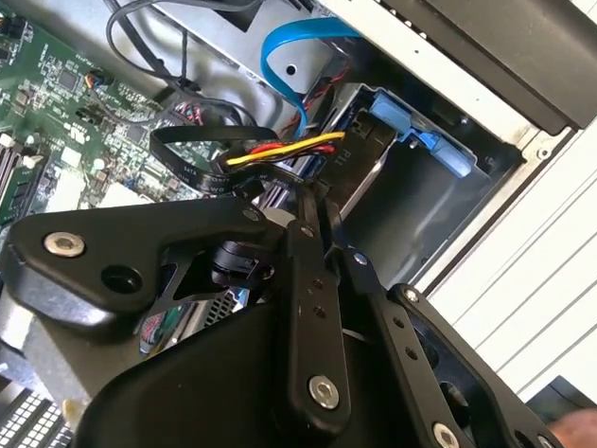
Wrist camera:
Question: Camera-to-disk located at <360, 153> range in centimeters?
Answer: about 15.9 centimetres

Question: Estimate the real-world distance between the green motherboard located at <71, 100> and the disk located at <360, 153>. Answer in centimeters.
Answer: about 24.1 centimetres

Question: So how far away from us is the surface at <447, 99> in this picture in centimeters?
Answer: about 14.2 centimetres

Question: which one closer to camera, the green motherboard located at <71, 100> or the surface at <425, 185>?
Answer: the surface at <425, 185>

Question: I'd like the distance from the camera to the surface at <131, 339>. Answer in centimeters.
Answer: about 7.0 centimetres

